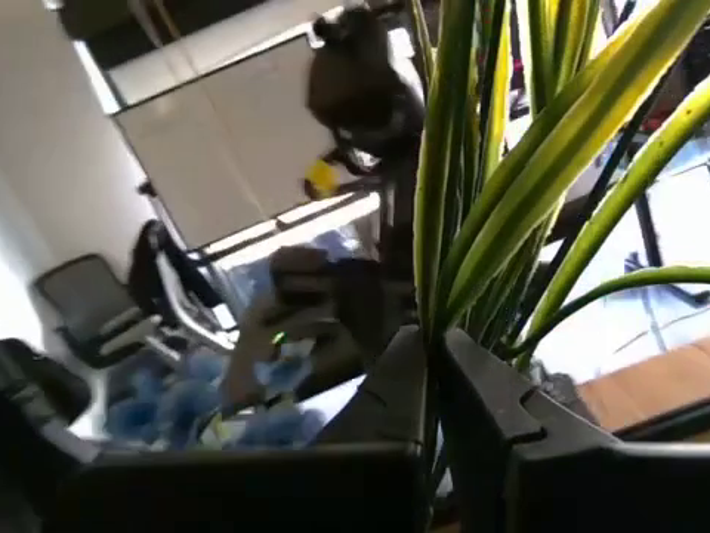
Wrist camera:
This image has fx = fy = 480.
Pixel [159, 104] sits 2.8 metres from the camera.
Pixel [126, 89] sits 3.0 metres from the camera.
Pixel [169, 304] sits 2.4 metres from the camera.
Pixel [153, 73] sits 2.9 metres from the camera.
